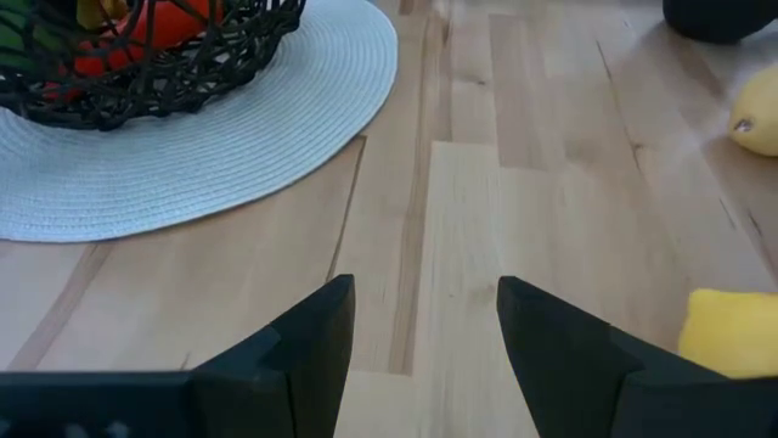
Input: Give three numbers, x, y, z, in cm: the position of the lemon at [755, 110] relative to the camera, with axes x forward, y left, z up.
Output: (24.0, -22.4, 6.9)
